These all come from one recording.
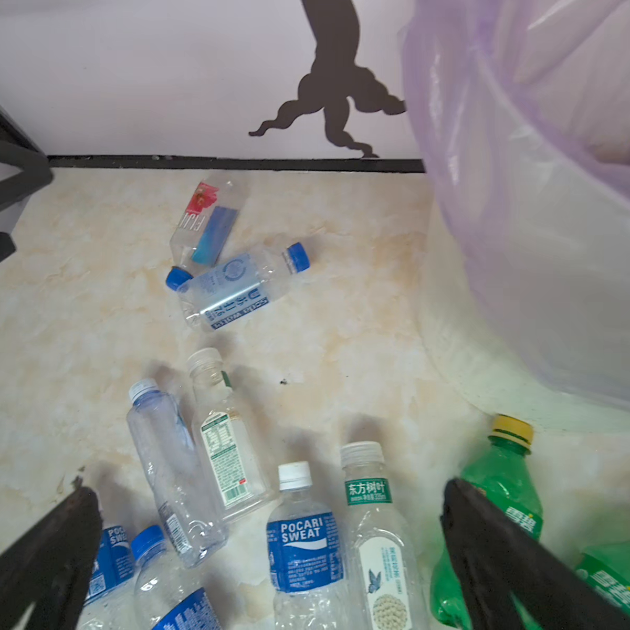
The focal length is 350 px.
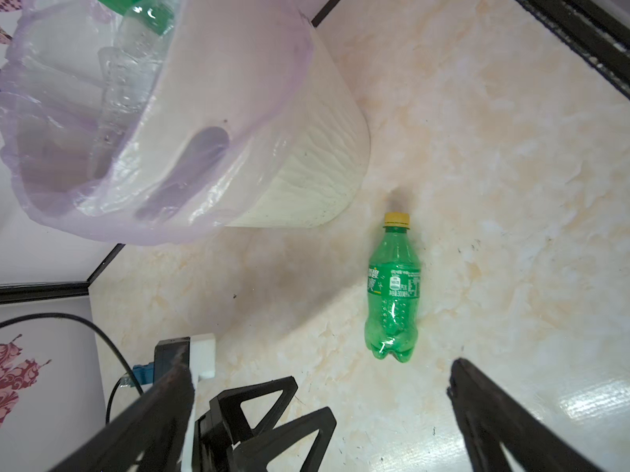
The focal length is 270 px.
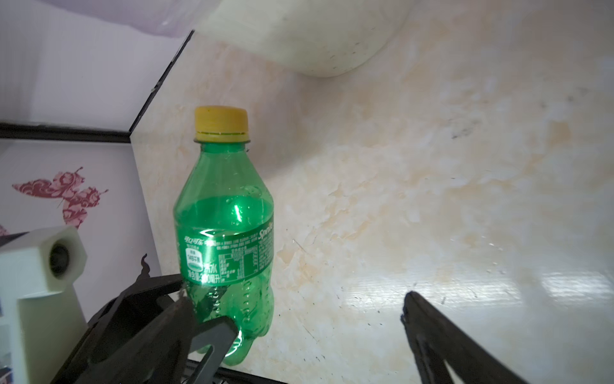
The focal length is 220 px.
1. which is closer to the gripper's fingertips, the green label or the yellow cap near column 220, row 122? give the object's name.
the green label
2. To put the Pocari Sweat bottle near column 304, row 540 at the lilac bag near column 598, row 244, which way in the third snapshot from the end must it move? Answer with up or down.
up
